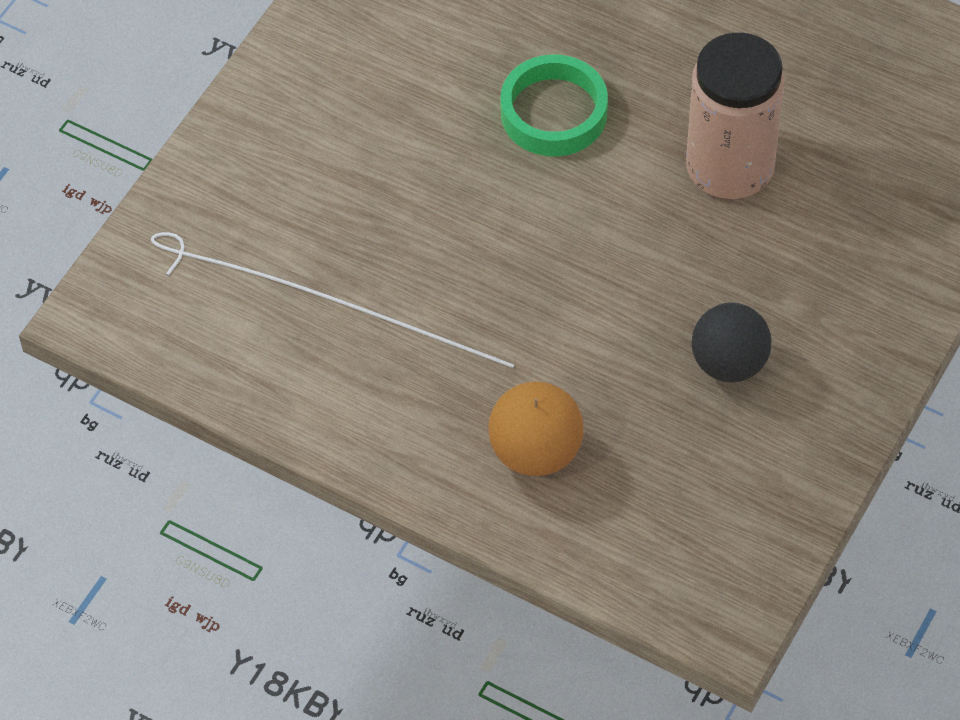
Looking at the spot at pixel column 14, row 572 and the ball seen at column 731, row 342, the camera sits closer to the ball seen at column 731, row 342.
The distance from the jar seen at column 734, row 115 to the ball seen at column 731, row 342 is 0.19 metres.
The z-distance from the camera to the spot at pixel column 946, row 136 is 2.65 metres.
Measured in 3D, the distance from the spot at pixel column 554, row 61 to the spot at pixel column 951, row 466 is 0.84 metres.
